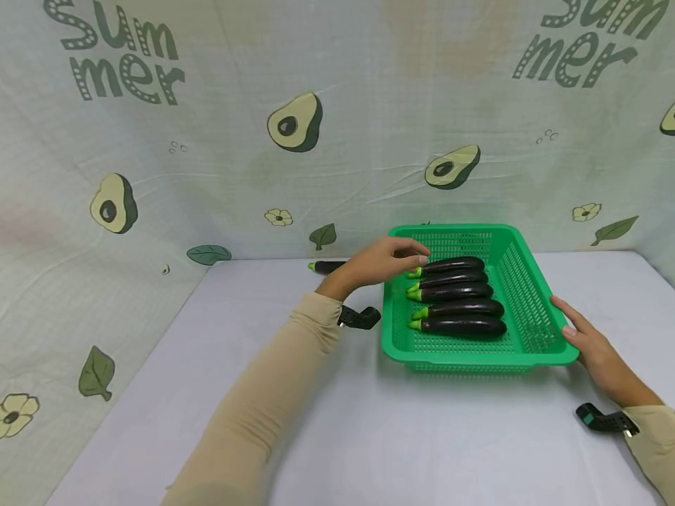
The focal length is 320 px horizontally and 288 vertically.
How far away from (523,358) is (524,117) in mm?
397

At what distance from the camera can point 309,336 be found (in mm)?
398

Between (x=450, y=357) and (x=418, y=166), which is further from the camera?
(x=418, y=166)

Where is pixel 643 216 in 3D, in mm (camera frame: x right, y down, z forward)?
(618, -82, 576)

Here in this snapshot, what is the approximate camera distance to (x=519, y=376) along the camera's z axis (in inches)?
18.54

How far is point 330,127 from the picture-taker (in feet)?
1.706

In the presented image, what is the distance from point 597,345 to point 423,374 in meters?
0.248

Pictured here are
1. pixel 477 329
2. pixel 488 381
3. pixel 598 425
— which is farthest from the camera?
pixel 477 329

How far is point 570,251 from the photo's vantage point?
0.702 m

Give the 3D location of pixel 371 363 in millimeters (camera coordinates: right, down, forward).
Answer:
(57, 205, 533)

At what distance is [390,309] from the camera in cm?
50.1

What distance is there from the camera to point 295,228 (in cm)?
72.4

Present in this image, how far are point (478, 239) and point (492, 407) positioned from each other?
368 millimetres

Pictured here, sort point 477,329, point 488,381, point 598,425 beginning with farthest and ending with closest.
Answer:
point 477,329, point 488,381, point 598,425

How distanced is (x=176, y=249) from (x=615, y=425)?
0.811 meters

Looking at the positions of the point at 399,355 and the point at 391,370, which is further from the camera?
the point at 391,370

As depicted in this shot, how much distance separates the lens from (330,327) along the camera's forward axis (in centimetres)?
41.8

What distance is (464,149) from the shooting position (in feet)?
1.699

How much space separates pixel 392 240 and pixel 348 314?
0.137m

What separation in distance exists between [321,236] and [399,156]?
0.900ft

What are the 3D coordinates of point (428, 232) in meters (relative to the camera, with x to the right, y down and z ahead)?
(0.196, -0.049, 0.669)

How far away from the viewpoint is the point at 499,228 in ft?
2.019

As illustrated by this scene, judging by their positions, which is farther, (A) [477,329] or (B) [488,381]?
(A) [477,329]
